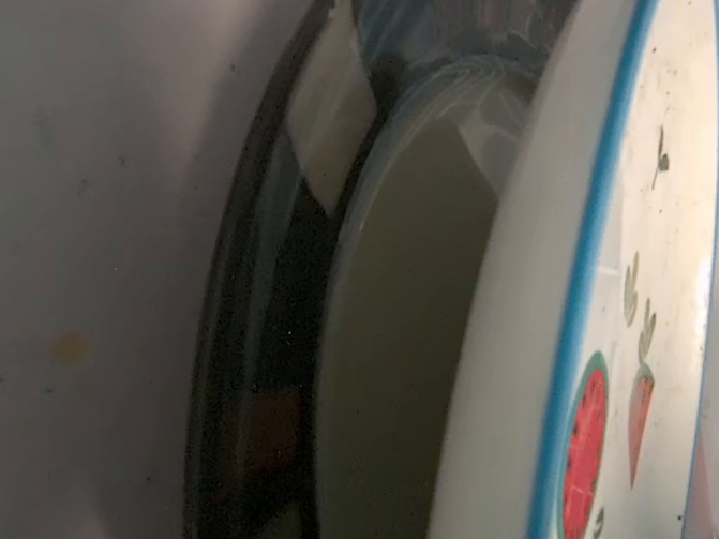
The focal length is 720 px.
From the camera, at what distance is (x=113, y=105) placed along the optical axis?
0.111 meters

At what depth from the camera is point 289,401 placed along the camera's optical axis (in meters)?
0.113

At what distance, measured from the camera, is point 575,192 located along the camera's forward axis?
0.072 meters

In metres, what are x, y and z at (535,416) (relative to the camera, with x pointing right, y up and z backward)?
(0.017, -0.013, -0.067)

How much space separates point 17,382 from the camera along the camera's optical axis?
10.0 centimetres

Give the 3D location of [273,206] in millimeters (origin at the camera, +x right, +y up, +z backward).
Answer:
(-11, 8, -101)

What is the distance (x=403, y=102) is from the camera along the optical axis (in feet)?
0.456

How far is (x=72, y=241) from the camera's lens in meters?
0.106

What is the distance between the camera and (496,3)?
16.8 centimetres

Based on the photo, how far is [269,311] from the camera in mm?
103

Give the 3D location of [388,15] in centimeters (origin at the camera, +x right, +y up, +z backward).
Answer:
(0.6, 4.2, -12.7)

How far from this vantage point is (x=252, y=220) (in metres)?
0.095
